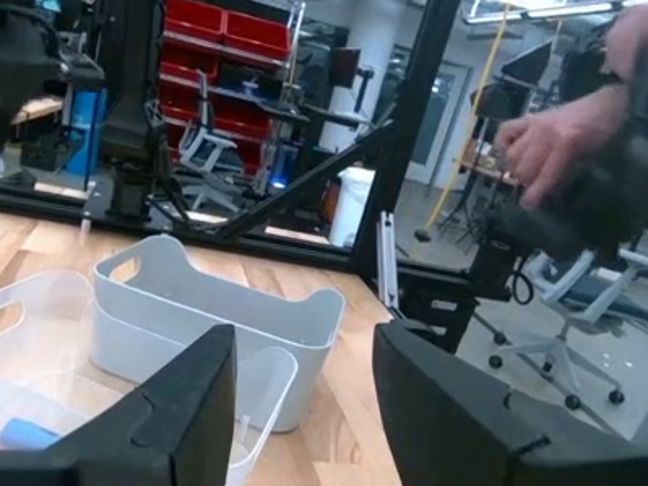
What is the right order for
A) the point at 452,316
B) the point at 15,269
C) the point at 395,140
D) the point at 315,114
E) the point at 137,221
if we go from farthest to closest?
the point at 315,114
the point at 452,316
the point at 395,140
the point at 137,221
the point at 15,269

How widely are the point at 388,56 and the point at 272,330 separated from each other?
4255mm

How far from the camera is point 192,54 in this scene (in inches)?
153.17

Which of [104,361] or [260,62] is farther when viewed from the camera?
[260,62]

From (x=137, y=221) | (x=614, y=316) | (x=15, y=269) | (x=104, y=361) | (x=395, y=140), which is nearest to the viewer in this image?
(x=104, y=361)

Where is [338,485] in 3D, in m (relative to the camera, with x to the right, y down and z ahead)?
(0.009, 0.168, 0.362)

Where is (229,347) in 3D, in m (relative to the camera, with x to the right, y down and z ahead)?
(-0.017, 0.018, 0.091)

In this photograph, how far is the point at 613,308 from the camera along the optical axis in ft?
8.654

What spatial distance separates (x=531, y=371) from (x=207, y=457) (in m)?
3.187

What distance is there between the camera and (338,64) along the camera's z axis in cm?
375.5

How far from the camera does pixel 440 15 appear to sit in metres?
0.741

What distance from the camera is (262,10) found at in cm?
413.8

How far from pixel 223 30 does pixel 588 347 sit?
3.378 m

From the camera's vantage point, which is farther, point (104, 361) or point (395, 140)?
point (395, 140)

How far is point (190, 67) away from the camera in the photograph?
3.927m

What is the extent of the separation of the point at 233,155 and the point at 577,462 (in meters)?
3.764

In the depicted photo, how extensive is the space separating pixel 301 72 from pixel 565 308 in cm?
237.6

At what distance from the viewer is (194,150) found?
357.4 centimetres

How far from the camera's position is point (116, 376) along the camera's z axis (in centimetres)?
39.1

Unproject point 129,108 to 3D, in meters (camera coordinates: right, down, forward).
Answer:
(-0.245, -0.169, 0.639)

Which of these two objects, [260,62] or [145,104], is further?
[260,62]

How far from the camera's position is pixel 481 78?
182.41 inches

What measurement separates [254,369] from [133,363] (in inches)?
3.82
